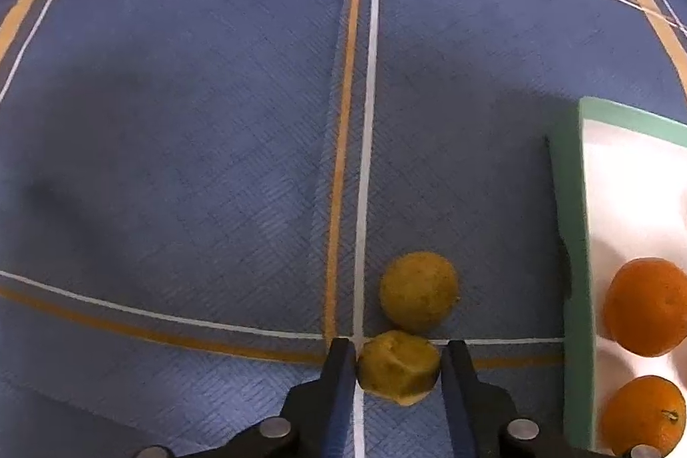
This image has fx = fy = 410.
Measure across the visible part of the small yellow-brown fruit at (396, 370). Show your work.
True span ≈ 2.1 cm
Endpoints: (385, 399), (411, 334)
Span in the image = √((411 − 385)² + (399 − 334)²) = 70 px
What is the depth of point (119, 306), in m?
0.122
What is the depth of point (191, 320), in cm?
12.6
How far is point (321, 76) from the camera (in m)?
0.159
